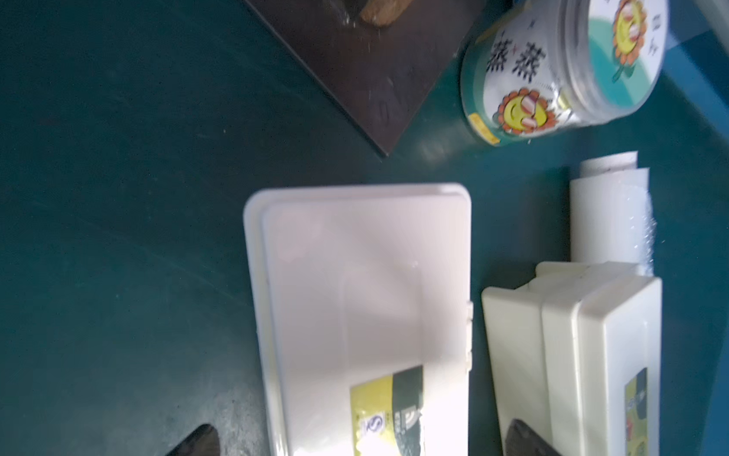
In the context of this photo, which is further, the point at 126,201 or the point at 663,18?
the point at 663,18

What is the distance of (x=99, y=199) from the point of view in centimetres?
13.7

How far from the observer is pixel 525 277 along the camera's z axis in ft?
0.87

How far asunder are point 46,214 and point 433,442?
0.634 feet

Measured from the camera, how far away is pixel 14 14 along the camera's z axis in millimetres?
128

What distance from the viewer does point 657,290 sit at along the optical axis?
19.3cm

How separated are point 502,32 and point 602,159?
0.14 metres

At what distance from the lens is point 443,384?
4.49 inches

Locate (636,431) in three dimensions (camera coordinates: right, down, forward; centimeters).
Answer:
(18.3, 12.8, 18.6)

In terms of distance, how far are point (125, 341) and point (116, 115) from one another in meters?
0.10

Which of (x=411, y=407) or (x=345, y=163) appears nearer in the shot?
(x=411, y=407)

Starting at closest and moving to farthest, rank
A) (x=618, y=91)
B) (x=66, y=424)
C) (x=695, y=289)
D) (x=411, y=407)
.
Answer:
(x=411, y=407)
(x=66, y=424)
(x=618, y=91)
(x=695, y=289)

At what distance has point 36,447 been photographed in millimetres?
124

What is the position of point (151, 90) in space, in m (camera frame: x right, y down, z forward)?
(-0.104, -0.061, 0.147)

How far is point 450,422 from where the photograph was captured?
11.7 centimetres

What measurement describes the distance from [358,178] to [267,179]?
57 mm

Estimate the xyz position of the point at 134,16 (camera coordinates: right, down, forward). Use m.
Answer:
(-0.108, -0.092, 0.145)

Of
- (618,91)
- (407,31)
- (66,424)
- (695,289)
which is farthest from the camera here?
(695,289)

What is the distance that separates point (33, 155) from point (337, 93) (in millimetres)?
147

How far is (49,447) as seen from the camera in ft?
0.41

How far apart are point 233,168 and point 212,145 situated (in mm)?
14

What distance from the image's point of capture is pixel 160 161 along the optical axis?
0.15m

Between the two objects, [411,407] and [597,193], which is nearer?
[411,407]
